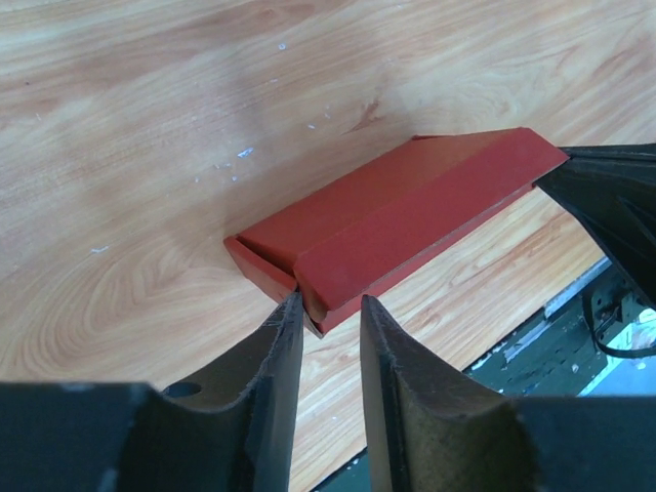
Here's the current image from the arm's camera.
Could you estimate how far the spot at (68,47) is from the camera in cm? Number only. Answer: 17.3
Estimate how far from the lens the spot at (156,122) is. In cm, please. Number only. Answer: 19.4
Which is closest to the camera between the spot at (108,218) and the spot at (604,38)? Answer: spot at (108,218)
How far is the spot at (108,218) from the spot at (156,122) in cm? Number only. Answer: 4.7
What depth would a depth sensor at the camera report for the spot at (271,111) in cm? Number only. Answer: 21.8
Camera distance of the spot at (311,237) in cm? Number only. Answer: 16.9
How far is the spot at (655,139) from where the picture was taken in cm? Number only. Answer: 39.9
